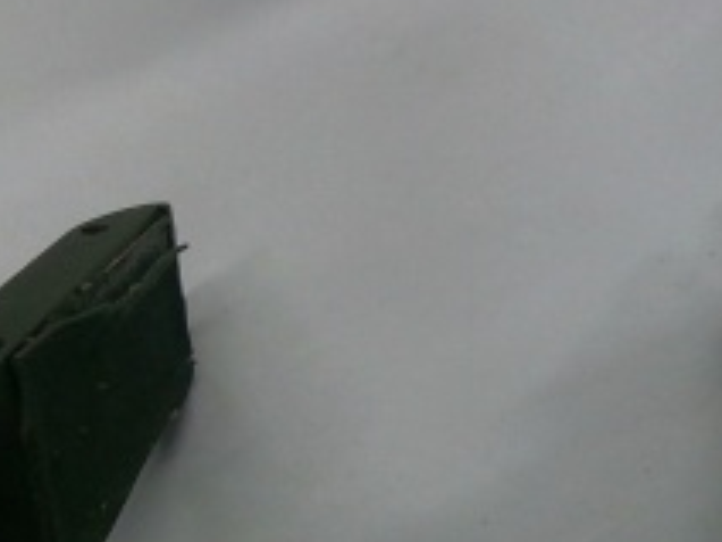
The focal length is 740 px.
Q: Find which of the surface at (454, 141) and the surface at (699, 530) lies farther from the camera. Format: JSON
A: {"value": "surface at (454, 141)"}
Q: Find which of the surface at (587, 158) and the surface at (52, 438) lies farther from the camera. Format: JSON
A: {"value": "surface at (587, 158)"}
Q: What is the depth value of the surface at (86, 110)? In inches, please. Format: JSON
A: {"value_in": 4.9}
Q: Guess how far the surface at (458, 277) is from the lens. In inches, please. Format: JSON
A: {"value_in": 4.2}
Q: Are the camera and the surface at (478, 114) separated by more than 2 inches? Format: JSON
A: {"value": true}
